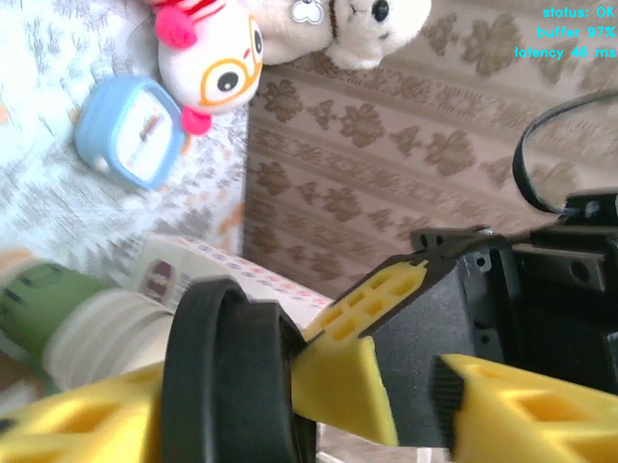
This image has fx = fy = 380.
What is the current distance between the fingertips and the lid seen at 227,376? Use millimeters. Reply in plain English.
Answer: About 26 millimeters straight-line.
